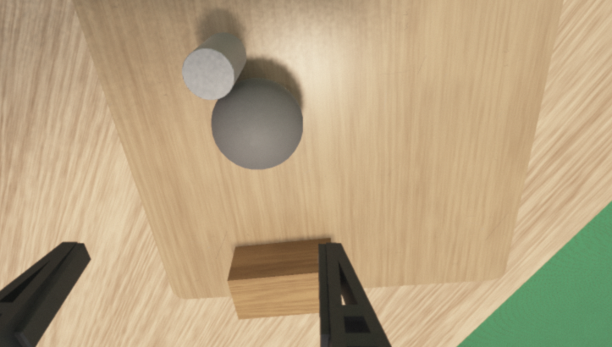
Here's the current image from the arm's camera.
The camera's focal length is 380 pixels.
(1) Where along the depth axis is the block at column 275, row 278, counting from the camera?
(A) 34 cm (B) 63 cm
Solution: A
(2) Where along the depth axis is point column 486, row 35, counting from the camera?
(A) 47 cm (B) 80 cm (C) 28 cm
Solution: C
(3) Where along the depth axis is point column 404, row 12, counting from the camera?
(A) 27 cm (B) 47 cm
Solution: A
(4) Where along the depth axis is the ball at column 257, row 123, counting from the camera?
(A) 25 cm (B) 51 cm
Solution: A
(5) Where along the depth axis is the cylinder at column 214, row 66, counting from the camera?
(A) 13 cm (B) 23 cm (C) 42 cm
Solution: B
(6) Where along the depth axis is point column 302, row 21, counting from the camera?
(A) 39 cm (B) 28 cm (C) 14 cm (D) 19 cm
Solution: B
